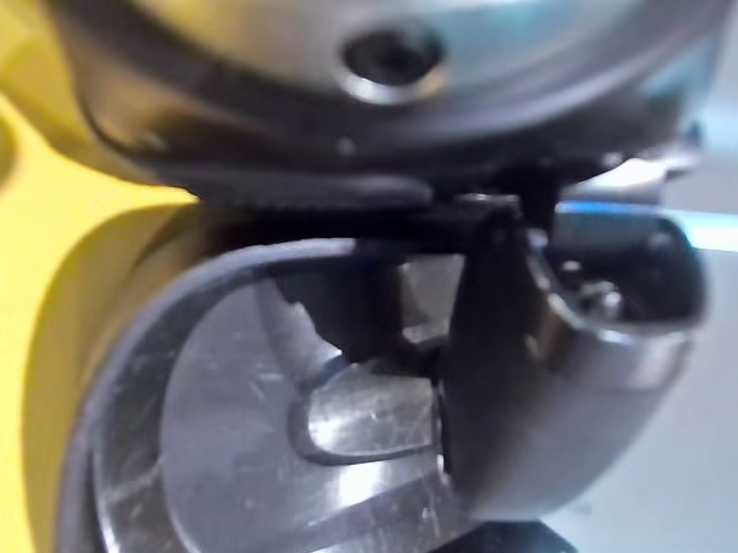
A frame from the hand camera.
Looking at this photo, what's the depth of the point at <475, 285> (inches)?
About 2.5 inches
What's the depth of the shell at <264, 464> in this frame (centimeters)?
About 9.0 centimeters
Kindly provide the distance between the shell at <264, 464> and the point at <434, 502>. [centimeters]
About 5.2 centimeters
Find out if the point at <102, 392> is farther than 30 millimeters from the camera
Yes
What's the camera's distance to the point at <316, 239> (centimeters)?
About 7.2 centimeters
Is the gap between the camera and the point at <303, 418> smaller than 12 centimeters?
Yes
